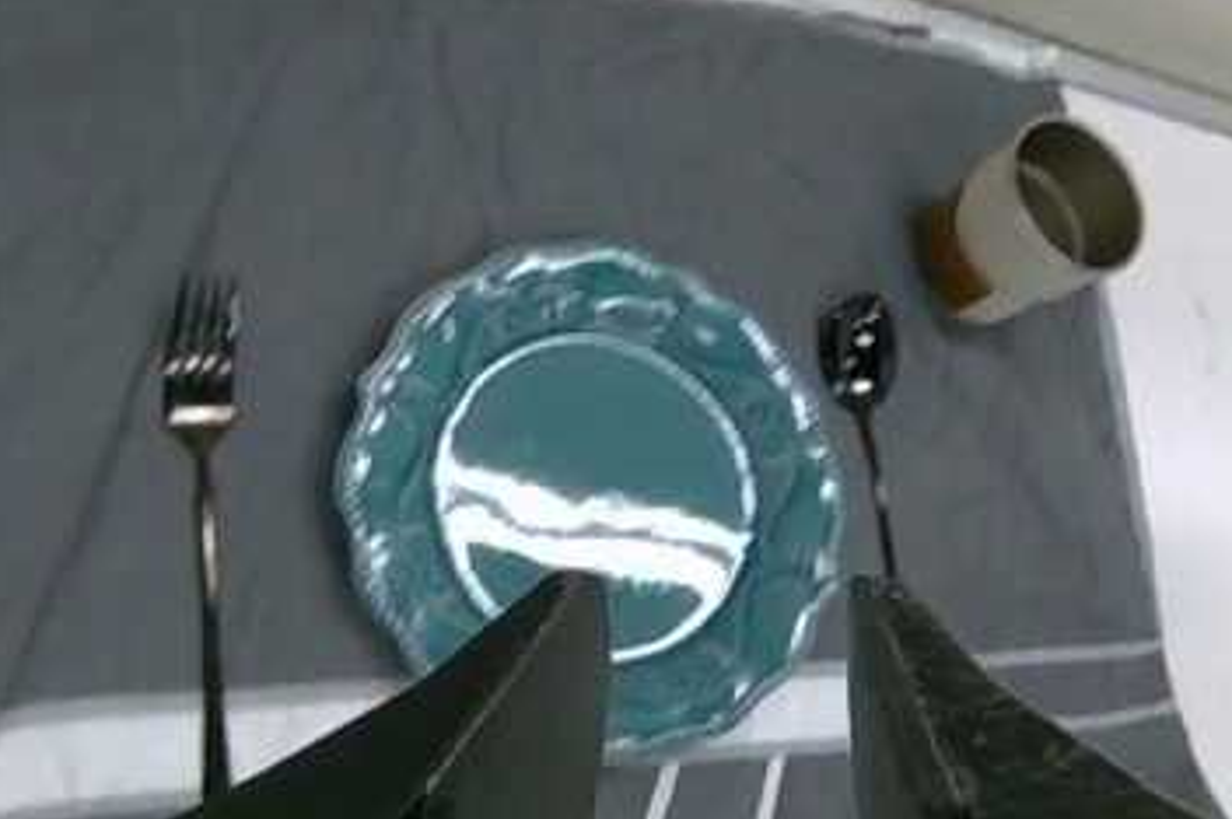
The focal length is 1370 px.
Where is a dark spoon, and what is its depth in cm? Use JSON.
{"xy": [859, 327], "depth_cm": 61.6}
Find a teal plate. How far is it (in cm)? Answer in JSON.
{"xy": [572, 411], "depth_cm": 54.8}
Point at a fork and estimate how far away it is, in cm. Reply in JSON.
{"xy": [197, 344], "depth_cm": 48.7}
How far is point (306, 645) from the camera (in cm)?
48.3
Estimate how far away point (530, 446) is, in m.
0.536
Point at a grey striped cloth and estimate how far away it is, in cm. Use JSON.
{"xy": [138, 89], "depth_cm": 50.4}
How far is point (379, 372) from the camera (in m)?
0.503
